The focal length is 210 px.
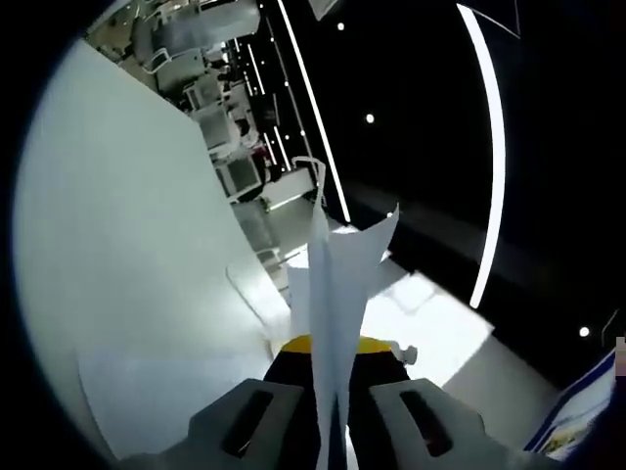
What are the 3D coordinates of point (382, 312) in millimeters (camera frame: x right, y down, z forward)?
(764, 1147, 2885)

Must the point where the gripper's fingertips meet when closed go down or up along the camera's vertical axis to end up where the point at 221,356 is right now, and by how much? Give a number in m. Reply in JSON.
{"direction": "down", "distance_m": 0.103}

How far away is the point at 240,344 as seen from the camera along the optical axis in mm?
282

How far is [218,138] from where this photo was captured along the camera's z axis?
164.0 cm

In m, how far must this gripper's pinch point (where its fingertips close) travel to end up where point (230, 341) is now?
0.228

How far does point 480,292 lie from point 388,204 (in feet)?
7.225

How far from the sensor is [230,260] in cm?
49.5

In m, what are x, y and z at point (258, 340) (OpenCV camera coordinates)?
(-0.157, 0.222, 0.382)

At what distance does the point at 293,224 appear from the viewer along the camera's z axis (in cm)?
601.1

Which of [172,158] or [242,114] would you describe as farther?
[242,114]

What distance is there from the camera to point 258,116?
241.2 centimetres

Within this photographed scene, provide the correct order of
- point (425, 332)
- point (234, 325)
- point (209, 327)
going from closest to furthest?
point (209, 327) → point (234, 325) → point (425, 332)

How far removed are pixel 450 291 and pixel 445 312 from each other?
1.334ft

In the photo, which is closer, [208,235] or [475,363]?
[208,235]

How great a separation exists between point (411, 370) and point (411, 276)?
1.654 meters

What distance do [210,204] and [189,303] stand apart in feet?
1.342

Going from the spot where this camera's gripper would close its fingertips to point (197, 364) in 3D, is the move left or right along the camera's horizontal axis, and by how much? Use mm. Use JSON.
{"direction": "left", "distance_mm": 134}

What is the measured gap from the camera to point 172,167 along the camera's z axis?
299mm

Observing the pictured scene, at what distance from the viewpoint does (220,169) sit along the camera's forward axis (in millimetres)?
2059

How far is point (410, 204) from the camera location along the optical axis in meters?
3.047

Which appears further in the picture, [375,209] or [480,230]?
[375,209]

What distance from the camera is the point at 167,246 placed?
205 mm

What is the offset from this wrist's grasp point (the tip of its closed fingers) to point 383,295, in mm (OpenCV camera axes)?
(839, 898, 3039)

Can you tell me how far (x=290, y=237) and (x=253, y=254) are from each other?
14.830 ft

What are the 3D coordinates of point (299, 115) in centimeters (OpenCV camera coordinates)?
(-83.0, -311.5, 461.8)

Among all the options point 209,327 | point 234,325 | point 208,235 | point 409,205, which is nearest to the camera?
point 209,327

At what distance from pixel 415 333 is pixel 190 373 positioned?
2890mm
